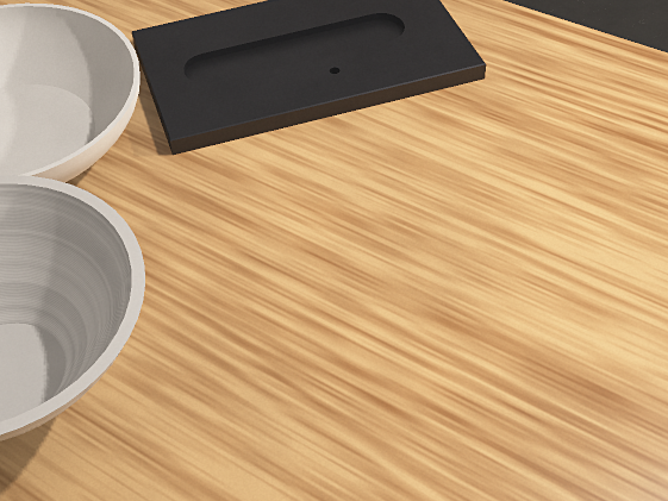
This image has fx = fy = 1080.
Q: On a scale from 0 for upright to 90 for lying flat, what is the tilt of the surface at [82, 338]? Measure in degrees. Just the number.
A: 39
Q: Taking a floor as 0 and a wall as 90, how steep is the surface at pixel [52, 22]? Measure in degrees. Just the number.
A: 70
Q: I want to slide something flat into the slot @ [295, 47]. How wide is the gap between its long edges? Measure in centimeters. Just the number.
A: 2
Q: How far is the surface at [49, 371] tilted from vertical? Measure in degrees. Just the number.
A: 90
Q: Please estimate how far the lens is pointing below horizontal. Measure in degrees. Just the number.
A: 48
